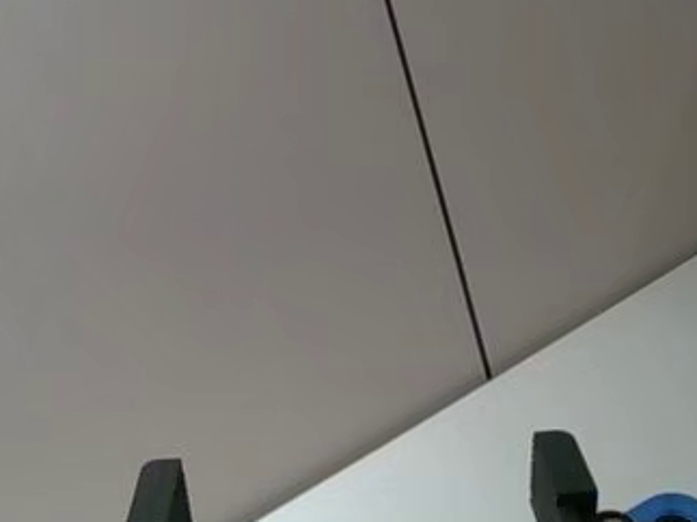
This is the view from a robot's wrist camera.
The range from the camera to pixel (247,190) is 50.0 cm.
Pixel (465,290) is farther from the camera than pixel (244,313) by 8.0 cm.
In the comparison between pixel (419,337) and pixel (16,421), the closer to the camera is pixel (16,421).
Pixel (65,436) is at a depth of 47.9 cm.
From the viewpoint of this photo, pixel (469,208) is 58.1 cm away.
